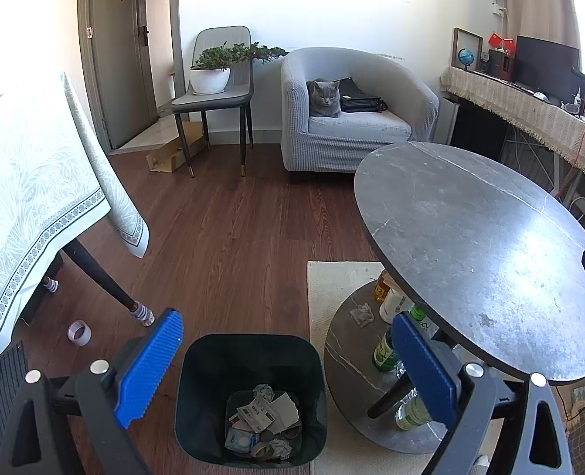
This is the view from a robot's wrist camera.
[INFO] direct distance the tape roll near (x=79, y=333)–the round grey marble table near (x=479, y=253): 40 inches
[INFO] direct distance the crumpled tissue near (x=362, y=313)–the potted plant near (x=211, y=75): 49 inches
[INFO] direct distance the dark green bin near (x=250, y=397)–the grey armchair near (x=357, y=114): 46 inches
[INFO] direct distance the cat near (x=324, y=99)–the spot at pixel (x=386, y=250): 37 inches
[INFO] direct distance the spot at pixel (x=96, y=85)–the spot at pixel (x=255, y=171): 62 inches
